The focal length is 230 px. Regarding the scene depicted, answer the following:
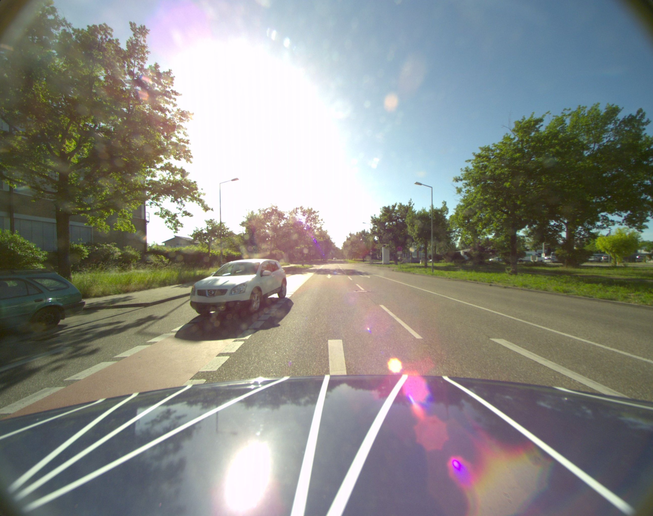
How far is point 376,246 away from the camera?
76.1 metres

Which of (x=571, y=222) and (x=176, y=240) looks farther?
(x=176, y=240)

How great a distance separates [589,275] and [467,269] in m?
9.20

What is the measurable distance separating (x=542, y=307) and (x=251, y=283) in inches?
386

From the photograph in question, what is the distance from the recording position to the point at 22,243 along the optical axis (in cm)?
1087

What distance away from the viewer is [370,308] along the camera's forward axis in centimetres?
743

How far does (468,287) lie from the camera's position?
518 inches

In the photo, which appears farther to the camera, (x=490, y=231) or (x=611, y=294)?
(x=490, y=231)

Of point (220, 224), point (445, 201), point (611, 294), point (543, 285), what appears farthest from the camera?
point (445, 201)

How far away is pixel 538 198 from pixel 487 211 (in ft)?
9.50

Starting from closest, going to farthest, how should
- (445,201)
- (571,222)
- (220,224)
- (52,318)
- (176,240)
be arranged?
(52,318), (571,222), (220,224), (445,201), (176,240)

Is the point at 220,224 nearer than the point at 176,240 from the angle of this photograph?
Yes

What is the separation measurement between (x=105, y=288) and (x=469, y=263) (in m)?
39.4

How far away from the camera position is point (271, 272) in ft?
26.7

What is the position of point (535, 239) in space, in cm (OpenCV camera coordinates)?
(1130, -115, 1248)

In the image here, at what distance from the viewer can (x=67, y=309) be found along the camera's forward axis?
5935 mm

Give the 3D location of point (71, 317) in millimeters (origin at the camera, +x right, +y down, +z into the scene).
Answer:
(-6803, 1514, 6088)

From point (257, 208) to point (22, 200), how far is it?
32.1 metres

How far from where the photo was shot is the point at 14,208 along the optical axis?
14709 mm

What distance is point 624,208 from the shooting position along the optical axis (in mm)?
15992

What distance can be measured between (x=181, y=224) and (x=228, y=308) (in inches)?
519

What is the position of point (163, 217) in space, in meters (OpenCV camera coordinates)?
(-10.87, -2.86, 15.20)

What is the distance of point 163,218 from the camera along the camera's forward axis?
49.9 feet
